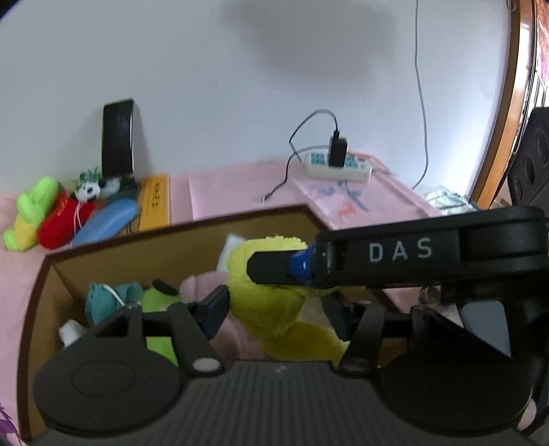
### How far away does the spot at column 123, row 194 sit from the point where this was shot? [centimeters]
45.6 cm

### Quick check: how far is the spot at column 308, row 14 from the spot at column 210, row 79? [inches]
10.8 in

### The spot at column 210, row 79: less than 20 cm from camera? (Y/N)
N

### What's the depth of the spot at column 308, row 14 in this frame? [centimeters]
42.7 cm

